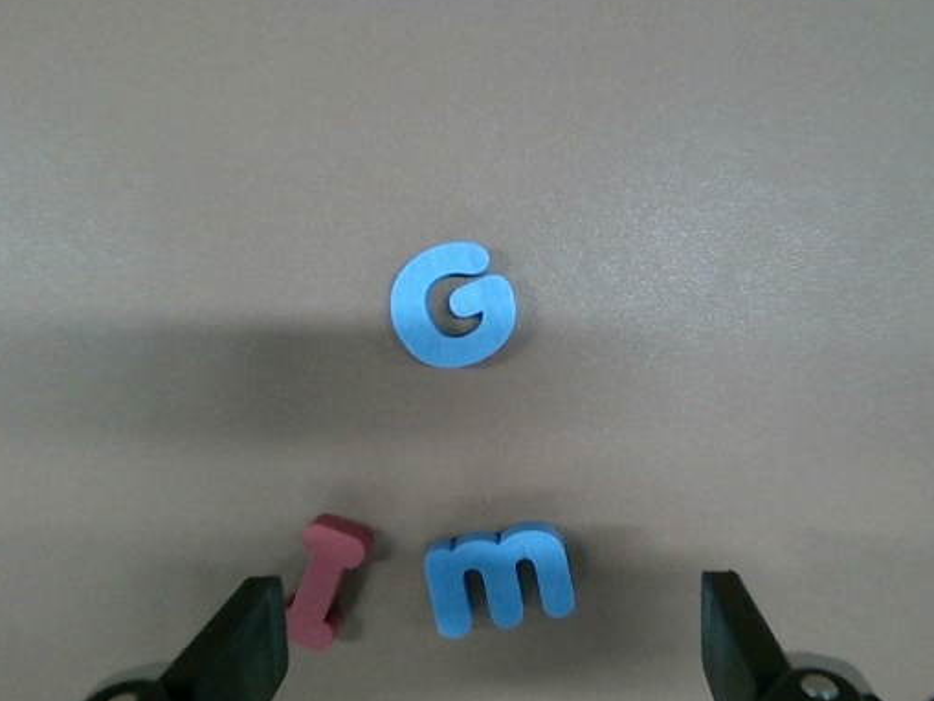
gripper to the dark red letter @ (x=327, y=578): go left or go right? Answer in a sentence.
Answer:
Horizontally, the dark red letter @ (x=327, y=578) is offset from the gripper to the left.
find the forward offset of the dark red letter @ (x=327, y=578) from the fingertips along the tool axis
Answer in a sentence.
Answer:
Only counting the approach direction, the dark red letter @ (x=327, y=578) is forward of the fingertip plane by 0.02 meters.
